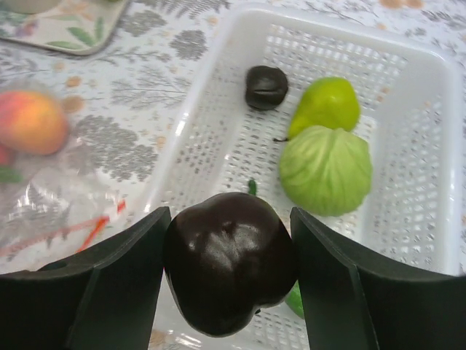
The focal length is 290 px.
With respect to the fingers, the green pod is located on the right.
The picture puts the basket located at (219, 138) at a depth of 0.350 m.
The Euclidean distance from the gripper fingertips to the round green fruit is 0.158 m.
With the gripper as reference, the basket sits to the left.
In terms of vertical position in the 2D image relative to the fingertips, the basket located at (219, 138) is further up.
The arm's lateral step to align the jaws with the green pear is 0.109 m right.
